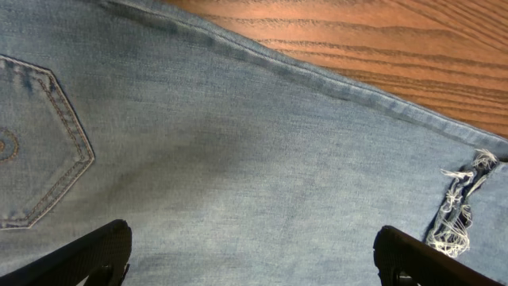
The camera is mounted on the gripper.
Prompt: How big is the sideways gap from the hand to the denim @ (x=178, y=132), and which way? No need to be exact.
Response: Something like 6 cm left.

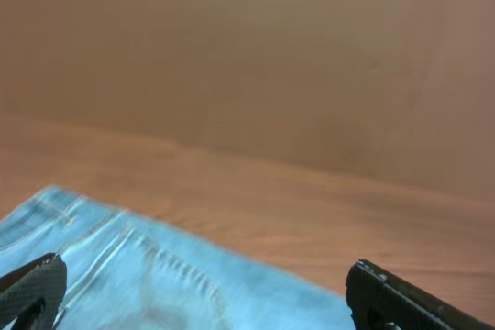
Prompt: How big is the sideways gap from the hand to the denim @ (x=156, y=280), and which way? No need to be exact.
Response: Something like 5 cm left.

